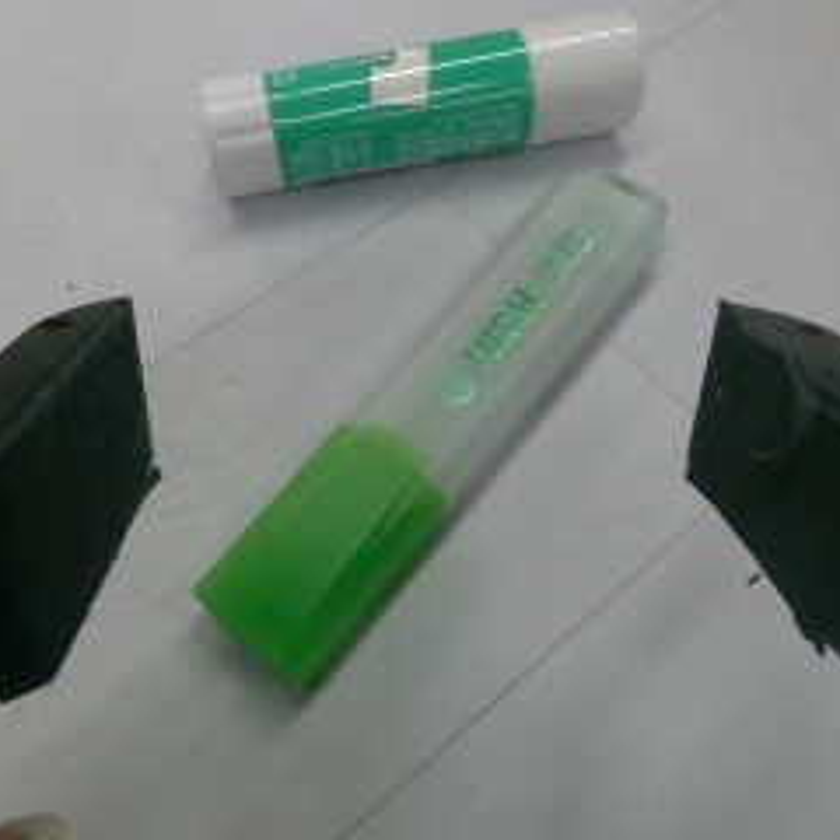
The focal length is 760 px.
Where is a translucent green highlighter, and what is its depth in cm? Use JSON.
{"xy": [306, 575], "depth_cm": 12.1}
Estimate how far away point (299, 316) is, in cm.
16.2
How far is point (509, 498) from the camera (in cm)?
14.0
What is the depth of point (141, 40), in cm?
20.8
